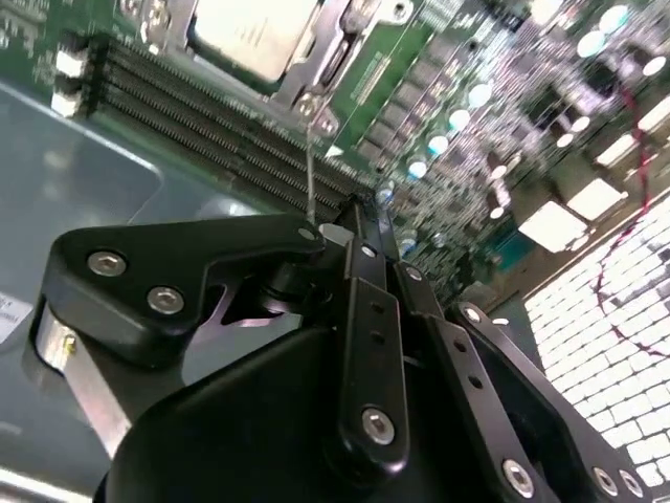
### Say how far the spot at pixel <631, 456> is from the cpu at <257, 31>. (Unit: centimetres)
19.6 centimetres

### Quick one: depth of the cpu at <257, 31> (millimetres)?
164 millimetres

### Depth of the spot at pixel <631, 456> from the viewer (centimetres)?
12.4 centimetres

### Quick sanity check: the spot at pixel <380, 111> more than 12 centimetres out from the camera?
yes

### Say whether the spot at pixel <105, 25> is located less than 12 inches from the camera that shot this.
yes

